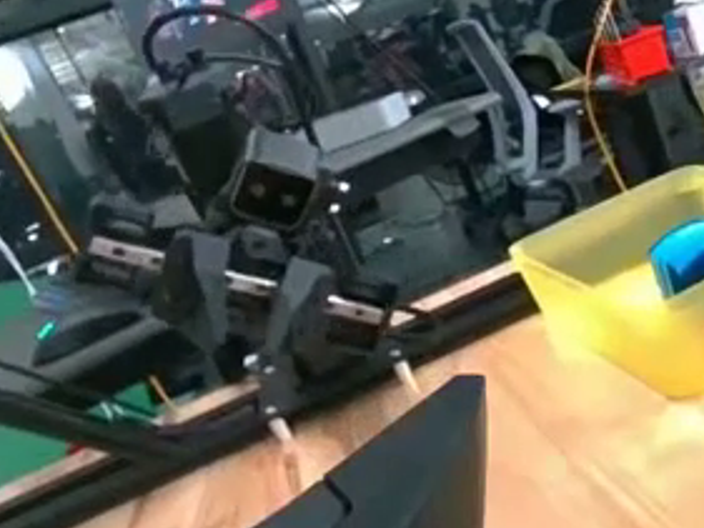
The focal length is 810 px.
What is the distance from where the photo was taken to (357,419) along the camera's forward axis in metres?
0.652

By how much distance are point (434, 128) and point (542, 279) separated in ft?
1.926

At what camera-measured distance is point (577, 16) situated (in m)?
3.599

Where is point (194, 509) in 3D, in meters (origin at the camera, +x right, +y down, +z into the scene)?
(-0.109, 0.178, 0.627)

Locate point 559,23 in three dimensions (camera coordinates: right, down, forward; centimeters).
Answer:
(94.4, -110.0, 360.3)

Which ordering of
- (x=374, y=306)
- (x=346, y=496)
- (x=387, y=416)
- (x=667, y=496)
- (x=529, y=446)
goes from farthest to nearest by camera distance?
(x=387, y=416)
(x=374, y=306)
(x=529, y=446)
(x=667, y=496)
(x=346, y=496)

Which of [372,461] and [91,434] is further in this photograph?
[91,434]

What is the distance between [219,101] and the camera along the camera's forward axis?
0.548 m

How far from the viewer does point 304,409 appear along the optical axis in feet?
2.263

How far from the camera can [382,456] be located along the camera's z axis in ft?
0.266

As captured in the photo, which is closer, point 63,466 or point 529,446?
point 529,446

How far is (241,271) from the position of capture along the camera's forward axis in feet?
1.715

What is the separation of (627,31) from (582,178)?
0.995 metres

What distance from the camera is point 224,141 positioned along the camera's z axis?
550 millimetres

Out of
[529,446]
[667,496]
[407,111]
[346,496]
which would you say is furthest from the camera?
[407,111]

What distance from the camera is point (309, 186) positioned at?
0.520 meters

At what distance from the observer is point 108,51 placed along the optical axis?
365.2 centimetres

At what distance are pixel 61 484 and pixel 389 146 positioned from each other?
23.93 inches

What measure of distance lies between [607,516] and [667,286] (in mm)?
194

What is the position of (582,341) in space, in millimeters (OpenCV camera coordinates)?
(172, 58, 588)

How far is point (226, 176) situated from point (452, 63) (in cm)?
321.9

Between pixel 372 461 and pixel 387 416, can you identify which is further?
pixel 387 416

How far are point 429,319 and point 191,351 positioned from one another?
407 mm
